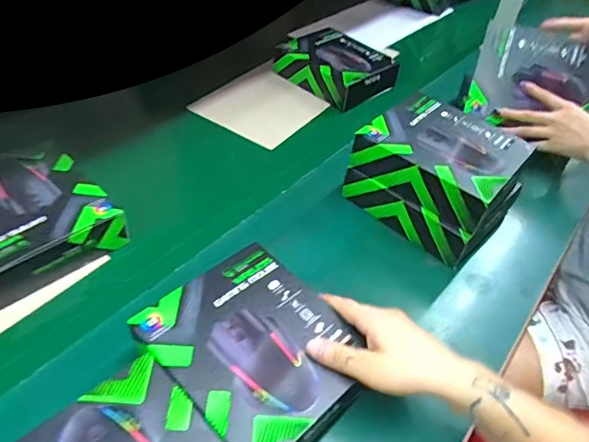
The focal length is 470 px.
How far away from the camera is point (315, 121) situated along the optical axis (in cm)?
79.7

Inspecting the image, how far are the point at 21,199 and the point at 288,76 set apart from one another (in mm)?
513

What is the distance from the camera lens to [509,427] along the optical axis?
1.201ft

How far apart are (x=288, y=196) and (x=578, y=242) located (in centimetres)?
49.2

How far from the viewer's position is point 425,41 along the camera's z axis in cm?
118.3

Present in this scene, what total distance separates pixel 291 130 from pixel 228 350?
1.416 feet

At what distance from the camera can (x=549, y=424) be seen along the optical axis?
365mm

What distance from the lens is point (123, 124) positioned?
70.2 centimetres

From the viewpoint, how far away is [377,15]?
1.224 meters

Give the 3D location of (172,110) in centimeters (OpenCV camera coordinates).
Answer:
(-19.8, -17.9, 76.6)

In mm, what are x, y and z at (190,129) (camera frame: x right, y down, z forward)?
(-164, -145, 747)

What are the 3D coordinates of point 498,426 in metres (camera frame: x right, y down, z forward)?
(0.160, 0.161, 0.371)

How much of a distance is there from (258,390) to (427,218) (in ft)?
0.992

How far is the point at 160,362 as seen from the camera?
409 mm

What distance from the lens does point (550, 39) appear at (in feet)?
2.379

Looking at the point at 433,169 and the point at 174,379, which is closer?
the point at 174,379

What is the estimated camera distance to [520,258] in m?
0.604

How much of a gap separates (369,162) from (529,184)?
0.907 feet

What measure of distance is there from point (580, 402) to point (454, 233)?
16.16 inches

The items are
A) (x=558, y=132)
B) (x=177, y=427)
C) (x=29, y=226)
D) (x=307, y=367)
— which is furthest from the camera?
(x=558, y=132)

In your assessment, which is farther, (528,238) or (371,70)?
(371,70)

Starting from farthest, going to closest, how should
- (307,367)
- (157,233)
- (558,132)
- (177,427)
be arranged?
(558,132), (157,233), (307,367), (177,427)

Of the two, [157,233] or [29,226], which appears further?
[157,233]
